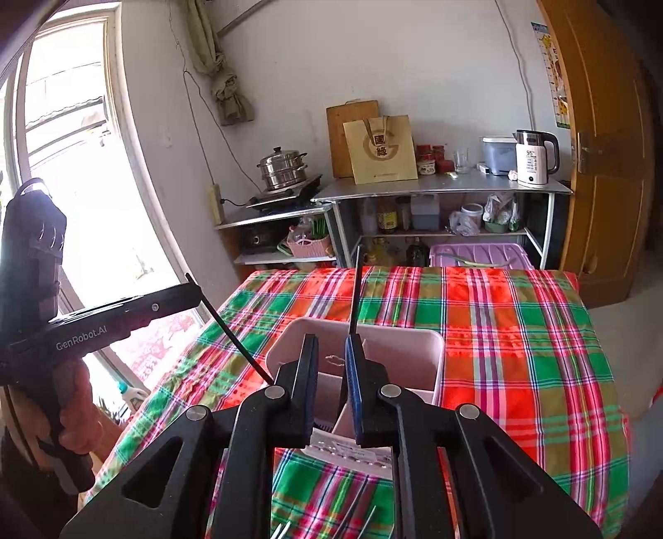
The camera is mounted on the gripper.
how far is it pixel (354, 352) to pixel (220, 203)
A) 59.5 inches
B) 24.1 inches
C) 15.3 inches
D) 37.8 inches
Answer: A
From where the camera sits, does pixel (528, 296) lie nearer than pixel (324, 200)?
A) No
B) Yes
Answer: B
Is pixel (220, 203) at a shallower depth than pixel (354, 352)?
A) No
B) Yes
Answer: A
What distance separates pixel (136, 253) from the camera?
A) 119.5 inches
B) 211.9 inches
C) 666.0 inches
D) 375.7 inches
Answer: A
